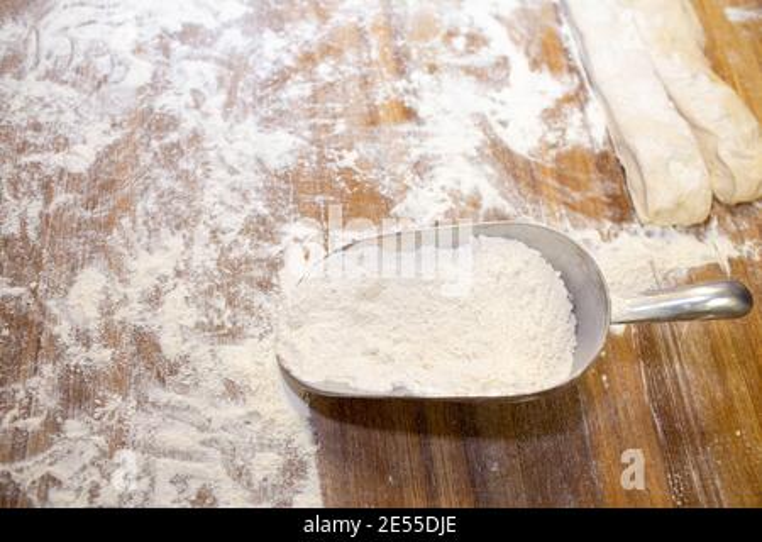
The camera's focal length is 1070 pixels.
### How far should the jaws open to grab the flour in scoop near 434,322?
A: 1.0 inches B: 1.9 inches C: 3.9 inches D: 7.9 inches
C

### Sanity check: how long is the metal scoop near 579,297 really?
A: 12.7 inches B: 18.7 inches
A

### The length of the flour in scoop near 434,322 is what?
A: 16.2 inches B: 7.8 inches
B

